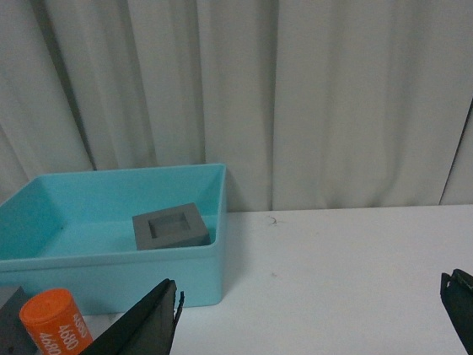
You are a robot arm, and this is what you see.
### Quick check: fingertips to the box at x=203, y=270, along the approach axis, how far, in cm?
23.1 cm

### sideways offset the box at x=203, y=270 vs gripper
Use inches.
3.5 in left

